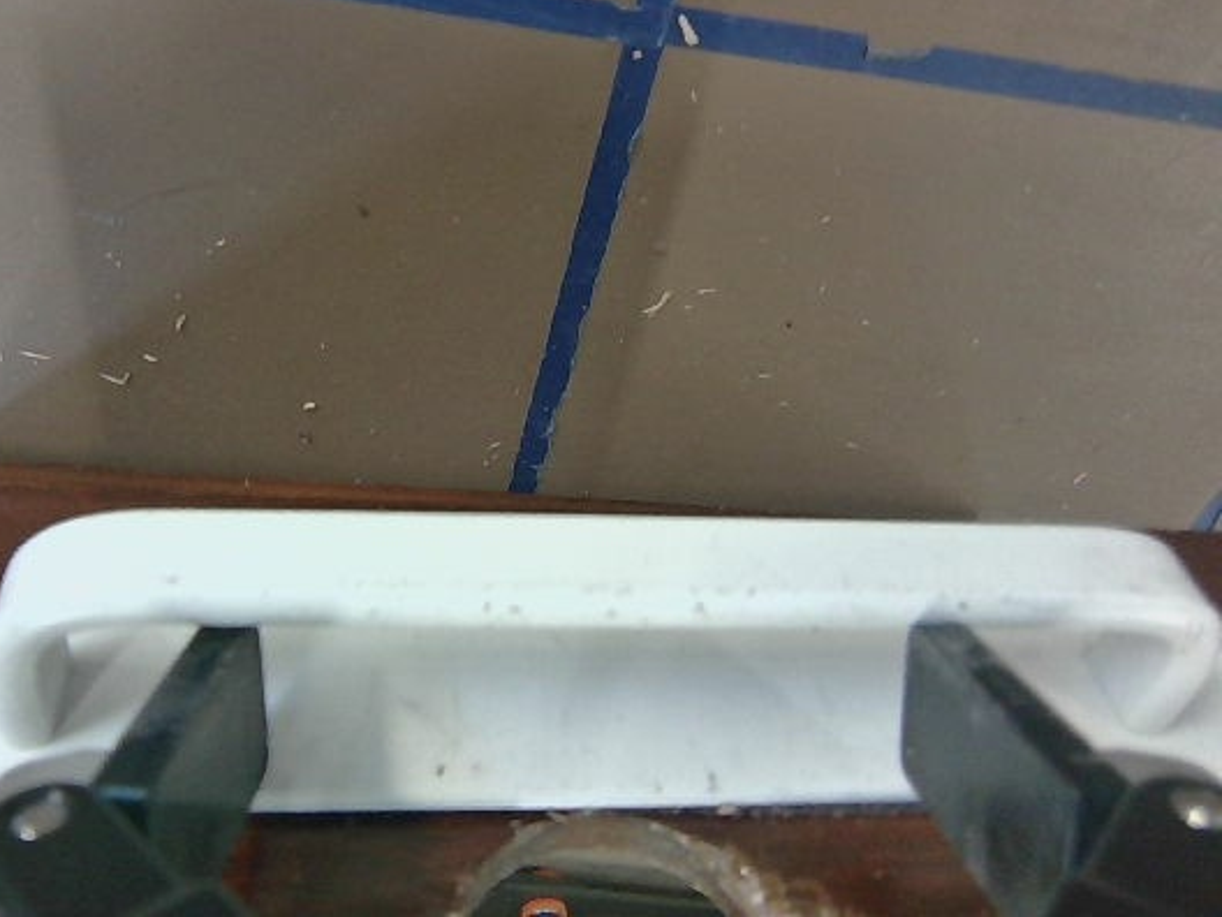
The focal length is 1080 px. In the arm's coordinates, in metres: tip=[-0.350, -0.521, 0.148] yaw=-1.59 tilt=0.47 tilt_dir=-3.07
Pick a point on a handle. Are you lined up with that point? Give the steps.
Handle: pixel (598, 582)
Spot straight below the gripper: (526, 152)
Error right in the picture ≈ 0.002 m
Error up in the picture ≈ 0.022 m (measured in the arm's xy plane; from this camera angle, the point appears below the landing spot)
Picture right, in the arm's axes = (cos(yaw), sin(yaw)) = (cos(-1.59), sin(-1.59)) = (-0.019, -1.000)
Picture up, in the arm's axes = (-sin(yaw), cos(yaw)) = (1.000, -0.019)
Move = error right · picture right + error up · picture up = 0.002 · (-0.019, -1.000) + 0.022 · (1.000, -0.019) = (0.022, -0.002) m
Goal = tip + move = (-0.350, -0.521) + (0.022, -0.002) = (-0.328, -0.523) m
Length of the move = √(0.022² + (-0.002)²) = 0.022 m
Lined up (within 0.02 m)? 0.022 ≥ 0.02, so no
